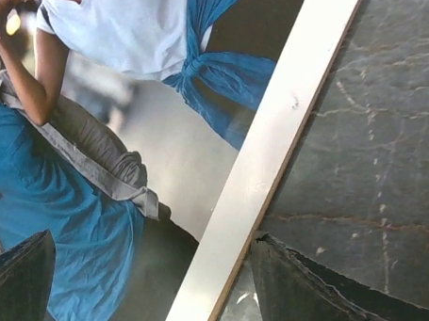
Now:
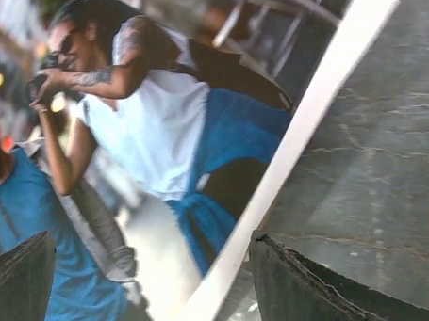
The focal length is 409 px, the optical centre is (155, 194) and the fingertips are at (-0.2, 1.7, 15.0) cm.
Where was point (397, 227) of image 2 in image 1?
[405, 202]
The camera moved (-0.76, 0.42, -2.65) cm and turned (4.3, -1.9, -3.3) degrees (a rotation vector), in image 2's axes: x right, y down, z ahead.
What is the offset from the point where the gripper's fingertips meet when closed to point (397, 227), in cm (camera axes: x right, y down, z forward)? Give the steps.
In image 1: (405, 202)
Lens distortion: small
Corrected for the turn = (405, 202) rotated by (-4.3, 1.9, 3.3) degrees = (424, 248)
Parallax in x = 424 - 397 = 27 px
Pixels from centre = 424 - 155 = 269 px
Depth = (focal length × move right - pixels from centre × move ahead) / parallax = (409 × (-0.76) - 269 × (-2.65)) / 27 = (-310.84 - (-712.85)) / 27 = 402.01 / 27 = 14.9 cm
Right of the camera = (x - centre x) × depth / focal length = (397 - 155) × 14.9 / 409 = 8.8 cm
Down from the camera = (y - centre y) × depth / focal length = (227 - 194) × 14.9 / 409 = 1.2 cm
From the fingertips = (right, down, depth) - fingertips = (8.8, 1.2, 14.9) - (-0.2, 1.7, 15.0) = (9.0, -0.5, -0.1) cm
Is that point where the fingertips would close? no
